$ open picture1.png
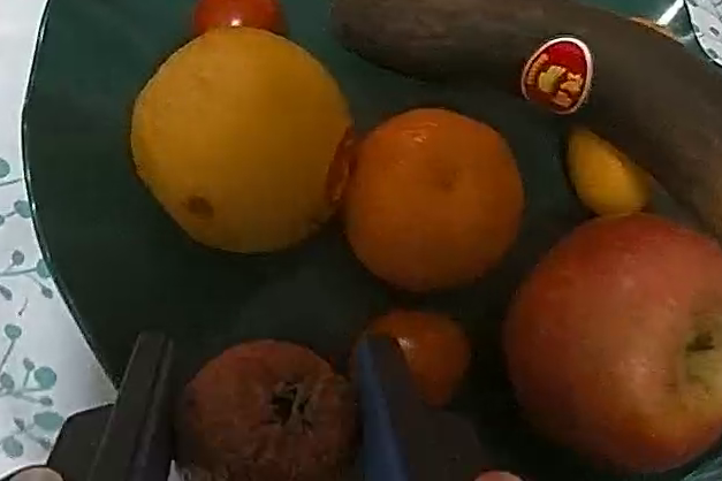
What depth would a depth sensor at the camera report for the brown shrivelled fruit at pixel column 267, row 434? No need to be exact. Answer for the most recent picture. 4 in
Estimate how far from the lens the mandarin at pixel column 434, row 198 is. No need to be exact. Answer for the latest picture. 6 in
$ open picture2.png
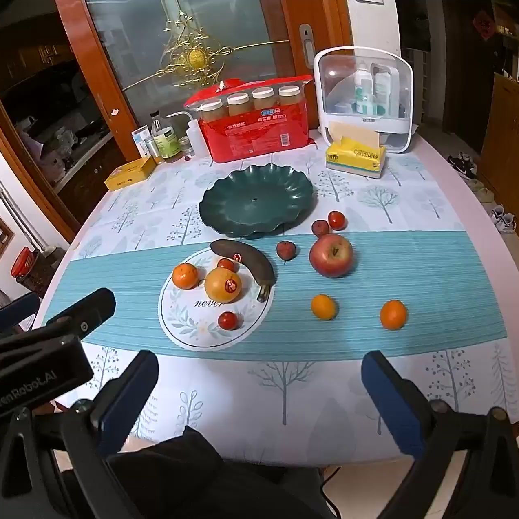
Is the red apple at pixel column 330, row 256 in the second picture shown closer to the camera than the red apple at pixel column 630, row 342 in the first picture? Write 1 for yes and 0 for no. 0
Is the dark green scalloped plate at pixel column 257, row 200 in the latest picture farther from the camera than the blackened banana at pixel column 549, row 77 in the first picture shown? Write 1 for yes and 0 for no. 1
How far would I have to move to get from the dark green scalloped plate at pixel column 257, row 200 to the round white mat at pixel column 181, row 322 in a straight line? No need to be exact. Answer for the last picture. 12 in
